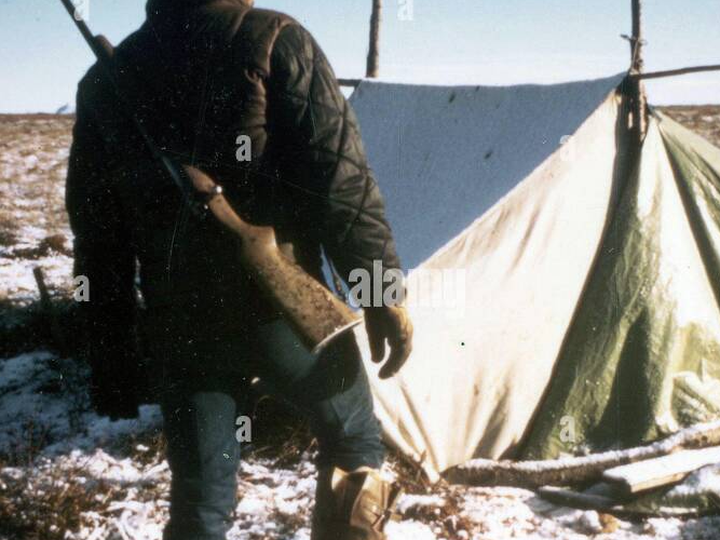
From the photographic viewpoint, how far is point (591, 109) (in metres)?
4.56

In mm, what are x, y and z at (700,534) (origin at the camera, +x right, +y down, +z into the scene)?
(1522, 1179, 3578)

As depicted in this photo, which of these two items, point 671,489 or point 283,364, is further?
point 671,489

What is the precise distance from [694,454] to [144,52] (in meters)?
3.15

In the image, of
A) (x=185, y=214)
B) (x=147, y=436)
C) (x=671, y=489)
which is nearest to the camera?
(x=185, y=214)

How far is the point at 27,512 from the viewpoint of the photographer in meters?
3.72

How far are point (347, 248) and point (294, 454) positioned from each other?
92.7 inches

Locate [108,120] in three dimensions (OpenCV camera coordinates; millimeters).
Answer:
(-654, -386, 2269)

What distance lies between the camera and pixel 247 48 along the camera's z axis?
2.12 meters

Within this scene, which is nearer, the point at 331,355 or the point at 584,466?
the point at 331,355

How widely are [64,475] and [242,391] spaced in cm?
230

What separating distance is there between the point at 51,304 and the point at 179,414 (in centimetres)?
452

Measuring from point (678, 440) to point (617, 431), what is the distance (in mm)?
307

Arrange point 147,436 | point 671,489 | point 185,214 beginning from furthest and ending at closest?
1. point 147,436
2. point 671,489
3. point 185,214

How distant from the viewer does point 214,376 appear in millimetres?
2203

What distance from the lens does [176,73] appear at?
217cm

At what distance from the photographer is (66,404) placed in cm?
518

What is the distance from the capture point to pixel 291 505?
3.85 metres

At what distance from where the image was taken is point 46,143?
18284 millimetres

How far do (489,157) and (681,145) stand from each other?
110 cm

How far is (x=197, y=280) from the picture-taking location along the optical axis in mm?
2163

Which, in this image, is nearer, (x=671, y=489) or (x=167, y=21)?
(x=167, y=21)

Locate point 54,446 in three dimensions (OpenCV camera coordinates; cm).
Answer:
(-168, 98, 464)
